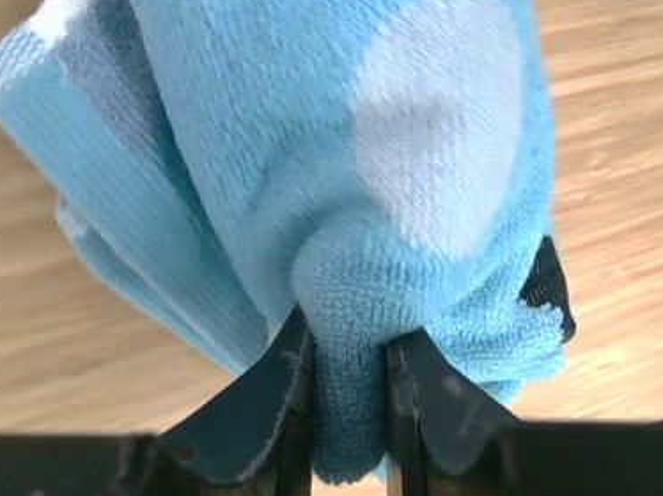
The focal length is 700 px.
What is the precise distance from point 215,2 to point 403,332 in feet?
0.21

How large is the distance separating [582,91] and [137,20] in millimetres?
120

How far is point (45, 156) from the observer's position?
0.13 meters

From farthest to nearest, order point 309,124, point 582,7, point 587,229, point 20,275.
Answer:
1. point 587,229
2. point 582,7
3. point 20,275
4. point 309,124

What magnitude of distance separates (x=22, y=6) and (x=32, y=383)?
8.1cm

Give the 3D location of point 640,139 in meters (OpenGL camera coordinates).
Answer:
(0.091, 0.032, -0.199)

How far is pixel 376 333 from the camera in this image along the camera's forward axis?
0.389 ft

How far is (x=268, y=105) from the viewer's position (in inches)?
4.78

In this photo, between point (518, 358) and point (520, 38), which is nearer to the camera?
point (520, 38)

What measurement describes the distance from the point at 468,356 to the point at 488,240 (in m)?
0.03

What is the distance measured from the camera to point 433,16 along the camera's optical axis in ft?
0.40

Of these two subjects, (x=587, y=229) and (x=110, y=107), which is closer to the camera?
(x=110, y=107)

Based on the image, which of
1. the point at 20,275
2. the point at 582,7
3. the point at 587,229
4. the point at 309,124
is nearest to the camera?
the point at 309,124

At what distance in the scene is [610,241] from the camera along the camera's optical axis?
0.21 metres

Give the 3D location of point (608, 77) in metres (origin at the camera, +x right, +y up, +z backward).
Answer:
(0.077, 0.047, -0.187)

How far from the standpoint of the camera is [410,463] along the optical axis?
0.07 meters

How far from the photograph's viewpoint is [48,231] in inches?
5.89

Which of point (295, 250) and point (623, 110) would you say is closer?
point (295, 250)

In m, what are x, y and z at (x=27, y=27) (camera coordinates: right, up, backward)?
(-0.053, 0.038, -0.123)

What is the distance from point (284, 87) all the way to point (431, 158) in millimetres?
28

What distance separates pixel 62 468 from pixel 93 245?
11.4cm

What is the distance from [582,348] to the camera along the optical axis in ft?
0.72

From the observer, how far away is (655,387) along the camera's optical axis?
240mm
